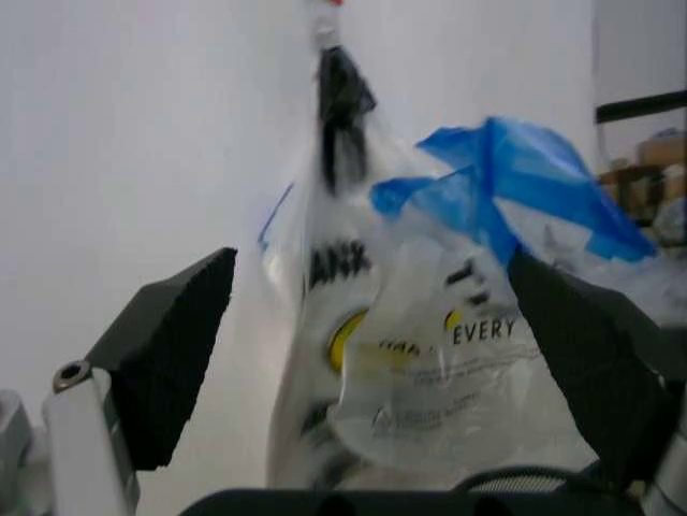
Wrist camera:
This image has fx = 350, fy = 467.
**Question:** Camera distance of the spot at column 267, row 313? (Unit: millimeters)
**Answer:** The distance between the camera and the spot at column 267, row 313 comes out to 406 millimetres.

**Question:** How far is the spot at column 45, row 27 from where the picture was taken? (Unit: millimeters)
**Answer:** Looking through the camera, the spot at column 45, row 27 is about 305 millimetres away.

**Question:** how far away is the spot at column 234, row 384 from the camera in this shot
(Unit: millimeters)
**Answer:** The spot at column 234, row 384 has a depth from the camera of 396 millimetres.

**Question:** Tell me how far into the scene the spot at column 171, row 251 sits, measured from the camera. (Unit: millimeters)
**Answer:** The estimated depth of the spot at column 171, row 251 from the camera is 360 millimetres.

**Question:** how far away is the spot at column 234, row 384 from the spot at column 267, row 313
(Unit: millimeters)
**Answer:** A straight line from the spot at column 267, row 313 to the spot at column 234, row 384 would be 71 millimetres long.

**Question:** How far is it from the spot at column 171, row 251 over to the spot at column 45, row 27? (Unit: millimeters)
**Answer:** The distance of the spot at column 171, row 251 from the spot at column 45, row 27 is about 179 millimetres.

**Question:** Distance of the spot at column 346, row 264 relative to the spot at column 236, row 340? (Unit: millimeters)
**Answer:** Measured point to point, the spot at column 236, row 340 and the spot at column 346, row 264 are 145 millimetres apart.

**Question:** From the camera, how far is the spot at column 346, row 264? (Unit: millimeters)
**Answer:** Relative to the camera, the spot at column 346, row 264 sits at a depth of 433 millimetres.

